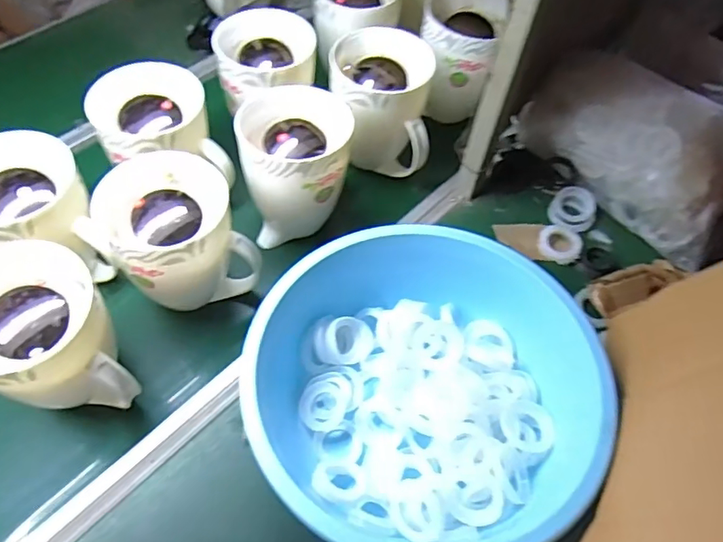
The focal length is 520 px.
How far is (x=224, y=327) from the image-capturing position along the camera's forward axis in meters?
0.766

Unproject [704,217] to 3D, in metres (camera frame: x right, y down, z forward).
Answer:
(0.492, -0.077, 0.786)

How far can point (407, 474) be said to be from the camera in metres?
0.564

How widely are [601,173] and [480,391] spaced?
444 mm

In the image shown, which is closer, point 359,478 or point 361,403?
point 359,478

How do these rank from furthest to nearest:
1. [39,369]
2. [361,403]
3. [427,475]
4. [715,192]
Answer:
1. [715,192]
2. [361,403]
3. [427,475]
4. [39,369]

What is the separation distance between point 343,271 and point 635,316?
337 millimetres

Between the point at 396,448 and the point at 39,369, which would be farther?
the point at 396,448

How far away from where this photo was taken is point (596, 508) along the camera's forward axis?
0.480 metres

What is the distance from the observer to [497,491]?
53.2 cm

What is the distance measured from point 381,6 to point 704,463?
0.821m

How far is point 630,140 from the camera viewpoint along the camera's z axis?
0.802 meters

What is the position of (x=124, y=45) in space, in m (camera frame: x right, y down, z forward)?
(-0.553, -0.526, 1.189)

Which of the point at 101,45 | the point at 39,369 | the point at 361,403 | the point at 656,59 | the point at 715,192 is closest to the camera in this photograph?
the point at 39,369

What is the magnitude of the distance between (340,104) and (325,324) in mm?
302

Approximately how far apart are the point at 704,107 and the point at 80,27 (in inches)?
47.89

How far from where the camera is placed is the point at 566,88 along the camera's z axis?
2.756ft

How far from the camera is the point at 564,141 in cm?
84.6

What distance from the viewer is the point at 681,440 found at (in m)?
0.450

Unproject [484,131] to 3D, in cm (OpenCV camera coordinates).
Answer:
(17.5, -19.9, 76.0)

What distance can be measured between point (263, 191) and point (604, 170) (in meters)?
0.527

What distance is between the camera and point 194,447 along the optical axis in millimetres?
622

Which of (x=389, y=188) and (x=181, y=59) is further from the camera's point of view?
(x=181, y=59)
